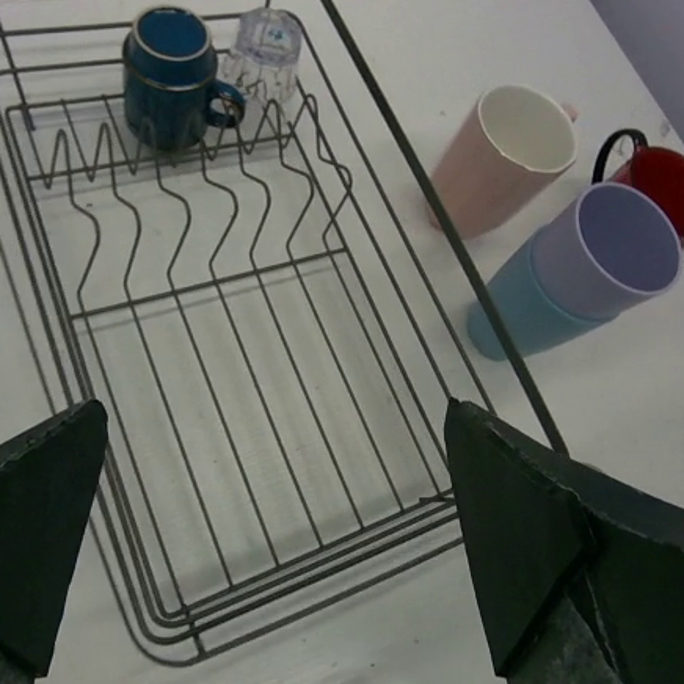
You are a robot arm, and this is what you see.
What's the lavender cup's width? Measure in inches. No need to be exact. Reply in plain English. About 4in, judging by the image.
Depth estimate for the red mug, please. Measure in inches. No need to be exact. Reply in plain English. Approximately 21in.
